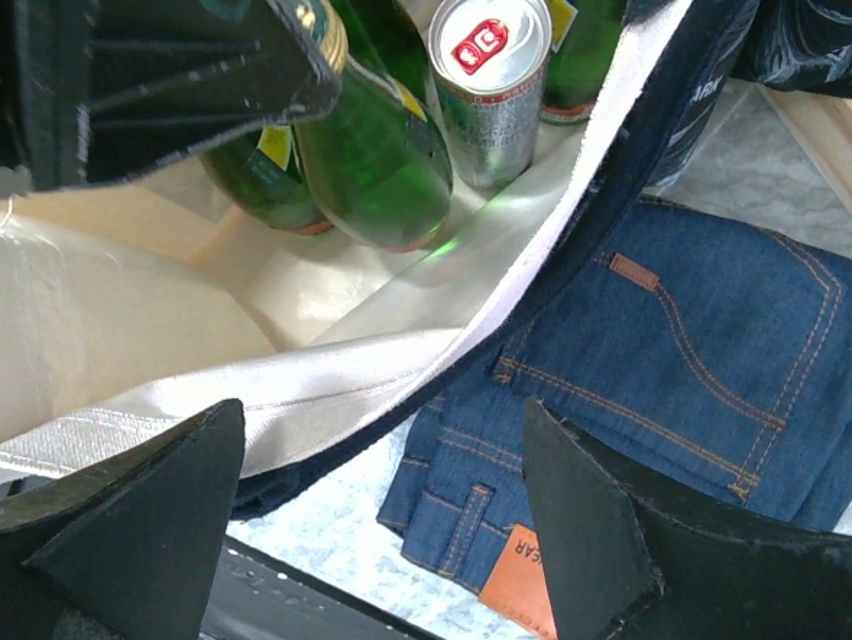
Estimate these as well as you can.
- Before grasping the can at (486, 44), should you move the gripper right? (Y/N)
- Y
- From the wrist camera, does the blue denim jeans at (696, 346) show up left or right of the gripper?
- Easy: right.
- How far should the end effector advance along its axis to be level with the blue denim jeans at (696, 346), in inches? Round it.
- 5 inches ahead.
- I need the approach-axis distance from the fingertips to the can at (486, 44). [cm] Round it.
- 17 centimetres forward.
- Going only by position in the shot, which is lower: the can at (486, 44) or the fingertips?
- In the shot, the fingertips appear lower than the can at (486, 44).
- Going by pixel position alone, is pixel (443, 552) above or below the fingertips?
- Pixel (443, 552) appears below the fingertips in the camera image.
